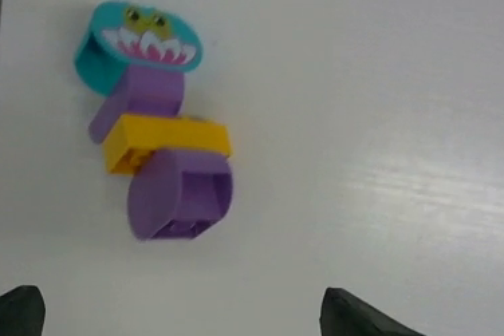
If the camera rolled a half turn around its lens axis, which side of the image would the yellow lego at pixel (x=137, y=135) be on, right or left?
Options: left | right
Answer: right
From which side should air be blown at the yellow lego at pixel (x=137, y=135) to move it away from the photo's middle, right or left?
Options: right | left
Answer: right
